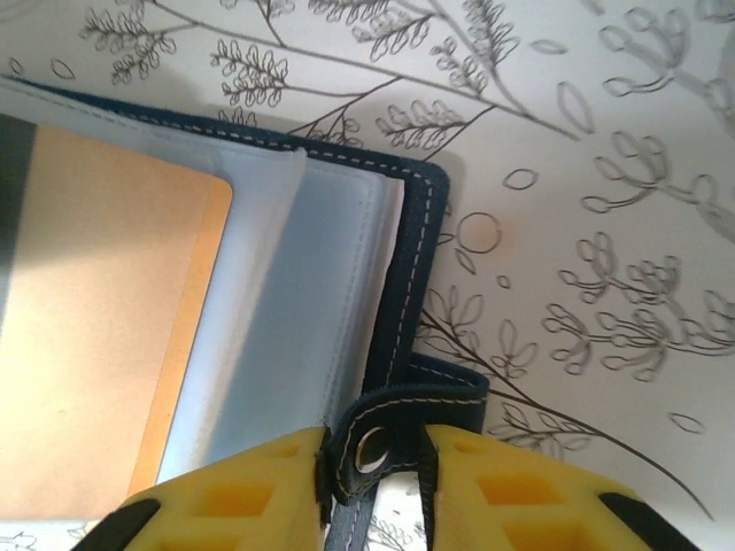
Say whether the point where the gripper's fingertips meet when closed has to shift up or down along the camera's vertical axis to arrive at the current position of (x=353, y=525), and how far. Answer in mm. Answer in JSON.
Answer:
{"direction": "down", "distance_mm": 25}

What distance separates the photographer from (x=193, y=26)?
101 mm

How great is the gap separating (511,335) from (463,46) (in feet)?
0.202

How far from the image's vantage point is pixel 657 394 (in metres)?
0.093

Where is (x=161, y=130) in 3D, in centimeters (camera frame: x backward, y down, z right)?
(-9.9, -3.2, -4.7)

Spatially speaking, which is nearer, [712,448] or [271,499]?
[271,499]

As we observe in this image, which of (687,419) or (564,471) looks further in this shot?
(687,419)

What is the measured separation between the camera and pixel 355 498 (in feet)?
0.307

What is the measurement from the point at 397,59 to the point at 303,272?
49 millimetres

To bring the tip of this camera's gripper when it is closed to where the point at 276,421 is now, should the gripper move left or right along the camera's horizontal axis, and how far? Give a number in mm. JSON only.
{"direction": "left", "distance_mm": 22}

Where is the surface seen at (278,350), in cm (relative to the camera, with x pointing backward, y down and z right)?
(-9.6, 1.6, -2.0)

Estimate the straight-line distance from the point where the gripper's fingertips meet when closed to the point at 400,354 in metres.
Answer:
0.020

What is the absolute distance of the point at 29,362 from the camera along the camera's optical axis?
0.308 feet

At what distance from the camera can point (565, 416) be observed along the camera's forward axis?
97mm

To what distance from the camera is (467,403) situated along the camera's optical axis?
91 mm

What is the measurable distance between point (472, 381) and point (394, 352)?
0.060 feet

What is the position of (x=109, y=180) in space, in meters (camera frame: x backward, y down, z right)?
(-0.090, -0.019, -0.053)

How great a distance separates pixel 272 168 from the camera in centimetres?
9.3

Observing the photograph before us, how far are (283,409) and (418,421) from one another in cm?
2.9

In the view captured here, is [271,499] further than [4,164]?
No

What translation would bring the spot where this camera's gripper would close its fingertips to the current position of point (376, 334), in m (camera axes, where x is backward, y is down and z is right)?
(-0.002, -0.023, 0.000)

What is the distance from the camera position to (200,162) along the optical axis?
97 millimetres

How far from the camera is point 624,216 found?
9.0 cm

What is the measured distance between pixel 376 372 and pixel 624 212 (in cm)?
6.1
